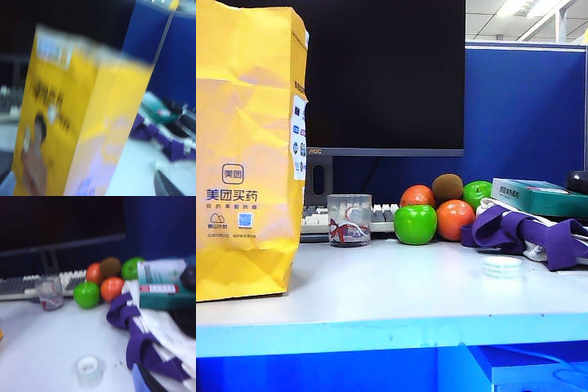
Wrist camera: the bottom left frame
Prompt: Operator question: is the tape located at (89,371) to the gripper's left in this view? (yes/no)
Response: no

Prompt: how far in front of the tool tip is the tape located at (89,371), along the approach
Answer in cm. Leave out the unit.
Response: 14.6

